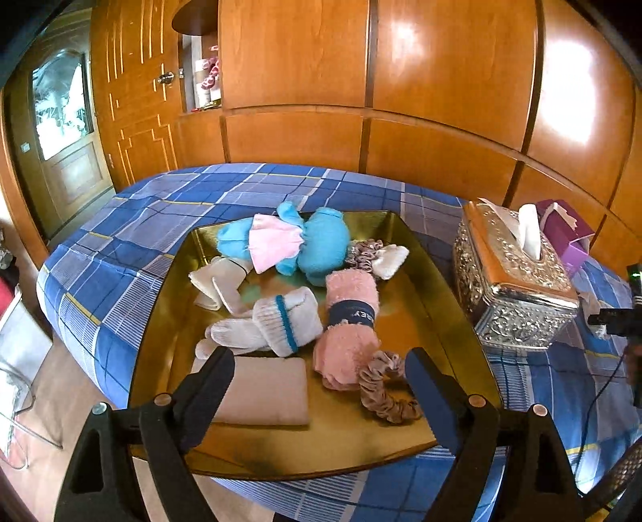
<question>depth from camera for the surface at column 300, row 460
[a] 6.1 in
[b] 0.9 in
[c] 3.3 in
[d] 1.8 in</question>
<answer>[a]</answer>
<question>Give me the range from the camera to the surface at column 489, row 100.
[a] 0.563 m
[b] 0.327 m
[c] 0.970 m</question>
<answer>[b]</answer>
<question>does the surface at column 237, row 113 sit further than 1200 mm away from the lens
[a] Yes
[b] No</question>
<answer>[b]</answer>
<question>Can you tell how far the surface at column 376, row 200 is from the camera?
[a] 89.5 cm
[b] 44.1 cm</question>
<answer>[b]</answer>
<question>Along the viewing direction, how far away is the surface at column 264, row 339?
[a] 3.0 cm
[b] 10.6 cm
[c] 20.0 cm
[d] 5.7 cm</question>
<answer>[c]</answer>
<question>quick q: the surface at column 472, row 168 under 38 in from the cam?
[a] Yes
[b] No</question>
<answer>[a]</answer>
